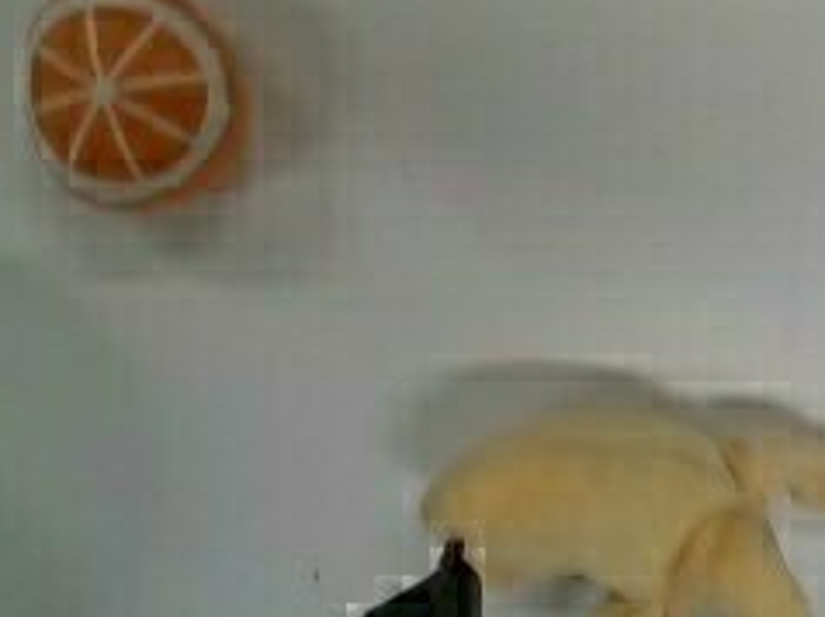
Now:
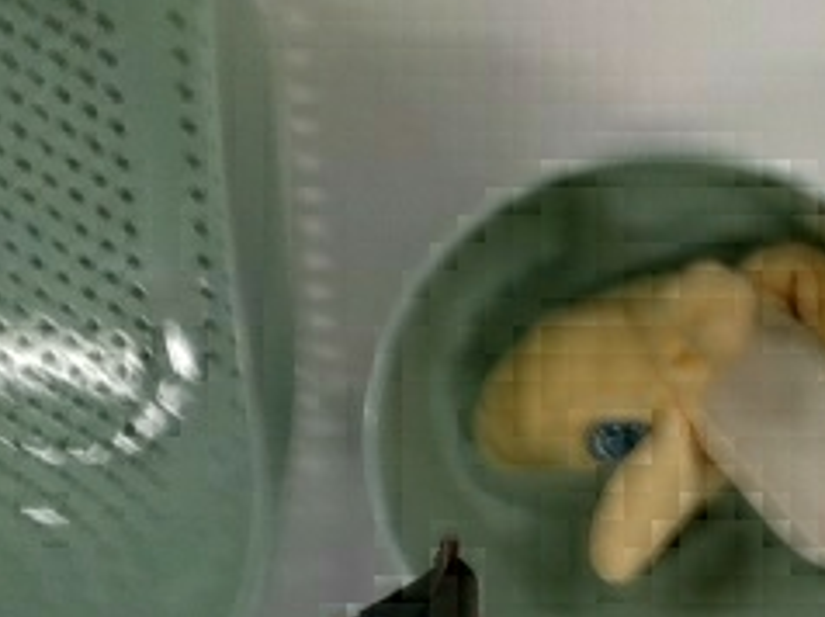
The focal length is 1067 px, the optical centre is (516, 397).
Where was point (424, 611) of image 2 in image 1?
on the gripper
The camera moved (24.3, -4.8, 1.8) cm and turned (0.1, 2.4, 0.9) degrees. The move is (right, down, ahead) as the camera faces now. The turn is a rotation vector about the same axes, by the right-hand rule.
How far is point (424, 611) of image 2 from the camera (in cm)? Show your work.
In image 1: it moves with the camera, so can't triangulate
Depth by eye ≈ 13.4 cm
